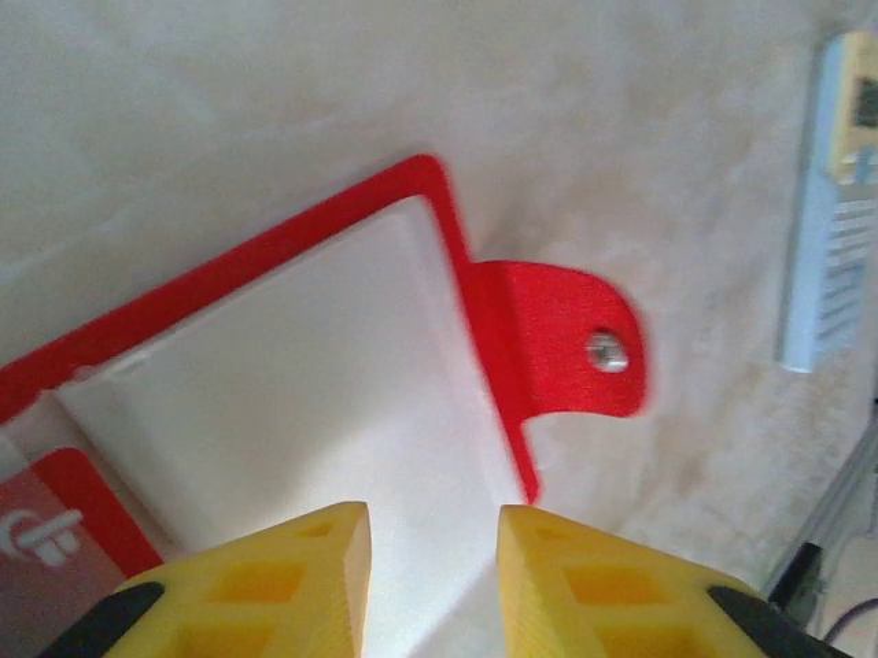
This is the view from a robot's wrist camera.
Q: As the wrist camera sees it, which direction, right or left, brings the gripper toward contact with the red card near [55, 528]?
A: Left
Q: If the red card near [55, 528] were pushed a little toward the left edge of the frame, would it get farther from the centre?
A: Yes
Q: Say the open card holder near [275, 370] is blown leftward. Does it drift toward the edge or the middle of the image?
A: The edge
